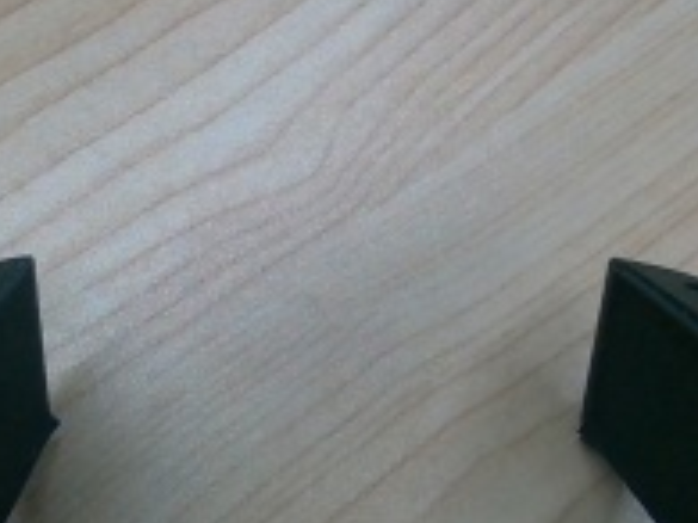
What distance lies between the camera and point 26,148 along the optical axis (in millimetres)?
118

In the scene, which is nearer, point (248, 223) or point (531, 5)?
point (248, 223)

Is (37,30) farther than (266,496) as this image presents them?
Yes

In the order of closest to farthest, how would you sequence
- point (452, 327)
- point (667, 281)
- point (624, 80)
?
point (667, 281)
point (452, 327)
point (624, 80)

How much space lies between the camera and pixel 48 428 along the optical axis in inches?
3.62

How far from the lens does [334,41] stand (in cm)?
13.5

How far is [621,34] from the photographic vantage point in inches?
5.62

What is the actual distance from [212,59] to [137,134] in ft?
0.07

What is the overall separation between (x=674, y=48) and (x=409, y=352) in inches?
3.00

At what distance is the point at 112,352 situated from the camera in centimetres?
10.3

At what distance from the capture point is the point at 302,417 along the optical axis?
102mm

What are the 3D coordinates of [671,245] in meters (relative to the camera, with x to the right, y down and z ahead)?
(0.047, -0.002, 0.122)

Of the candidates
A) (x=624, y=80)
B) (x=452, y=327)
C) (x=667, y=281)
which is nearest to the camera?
(x=667, y=281)

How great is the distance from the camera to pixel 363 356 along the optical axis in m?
0.11

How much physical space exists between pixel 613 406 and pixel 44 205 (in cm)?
8.3

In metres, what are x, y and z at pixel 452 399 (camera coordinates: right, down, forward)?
(0.014, 0.019, 0.105)

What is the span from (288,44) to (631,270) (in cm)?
7.3

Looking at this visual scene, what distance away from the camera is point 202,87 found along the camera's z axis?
12.8cm

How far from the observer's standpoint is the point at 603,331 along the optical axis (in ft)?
0.30

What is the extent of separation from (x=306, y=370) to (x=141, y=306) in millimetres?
25

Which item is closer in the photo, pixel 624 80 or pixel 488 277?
pixel 488 277

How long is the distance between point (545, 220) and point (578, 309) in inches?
0.59

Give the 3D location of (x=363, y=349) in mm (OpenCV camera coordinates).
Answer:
(2, 12, 107)
